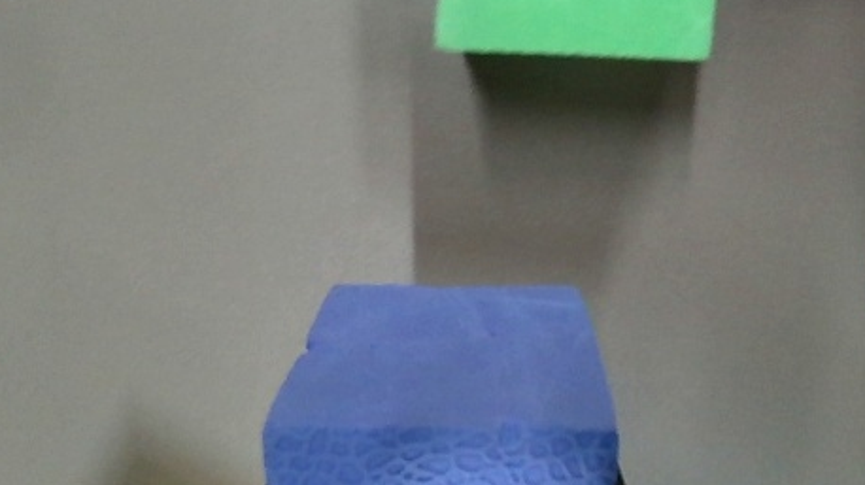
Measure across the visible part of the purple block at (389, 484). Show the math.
True span ≈ 5.6 cm
Edge pixels: (269, 484), (612, 484)
Span in pixels = 612 − 269 = 343 px
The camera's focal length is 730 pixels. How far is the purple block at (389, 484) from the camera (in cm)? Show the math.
Depth = focal length × true span / span in pixels = 730 × 5.6 / 343 = 11.9 cm
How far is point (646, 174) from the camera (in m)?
0.224
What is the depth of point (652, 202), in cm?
22.6
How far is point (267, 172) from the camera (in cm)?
23.0
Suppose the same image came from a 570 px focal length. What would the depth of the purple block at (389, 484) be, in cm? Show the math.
Depth = focal length × true span / span in pixels = 570 × 5.6 / 343 = 9.3 cm
